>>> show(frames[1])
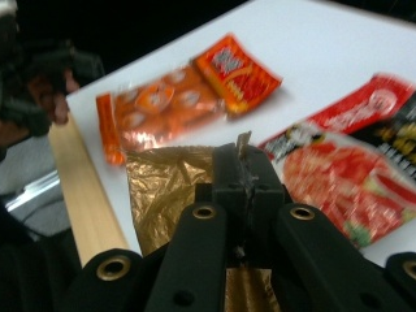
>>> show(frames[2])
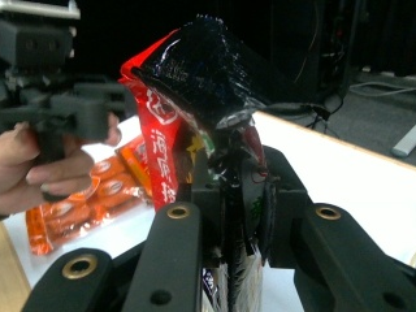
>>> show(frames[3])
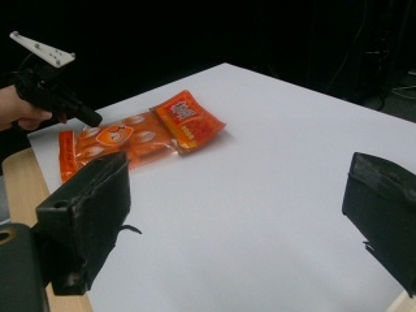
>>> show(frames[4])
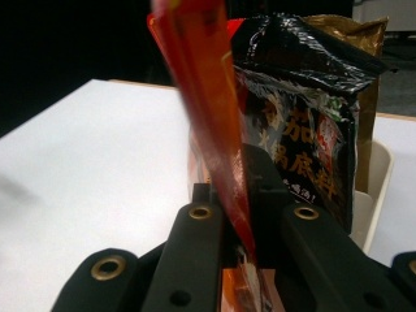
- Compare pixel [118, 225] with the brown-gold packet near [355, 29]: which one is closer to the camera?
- the brown-gold packet near [355, 29]
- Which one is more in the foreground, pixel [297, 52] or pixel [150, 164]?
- pixel [297, 52]
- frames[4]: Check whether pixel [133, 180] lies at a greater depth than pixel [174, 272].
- yes
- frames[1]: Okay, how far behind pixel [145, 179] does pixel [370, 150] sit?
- 12.1 cm
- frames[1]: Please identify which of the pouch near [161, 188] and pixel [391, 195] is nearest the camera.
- the pouch near [161, 188]
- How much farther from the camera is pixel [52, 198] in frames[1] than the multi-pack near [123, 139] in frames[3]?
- 83.2 cm
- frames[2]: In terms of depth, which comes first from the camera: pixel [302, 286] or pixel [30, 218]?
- pixel [302, 286]
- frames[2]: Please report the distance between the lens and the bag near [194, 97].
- 8.2 cm
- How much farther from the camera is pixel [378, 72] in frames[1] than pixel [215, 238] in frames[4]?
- 31.2 cm
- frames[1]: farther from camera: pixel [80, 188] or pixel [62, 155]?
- pixel [62, 155]
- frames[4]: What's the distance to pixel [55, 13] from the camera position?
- 123.2 cm
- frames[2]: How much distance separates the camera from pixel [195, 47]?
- 9.0 cm
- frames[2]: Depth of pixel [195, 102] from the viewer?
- 8.1 cm
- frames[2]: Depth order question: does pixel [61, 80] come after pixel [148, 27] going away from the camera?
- no
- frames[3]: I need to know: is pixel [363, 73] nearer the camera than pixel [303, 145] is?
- no
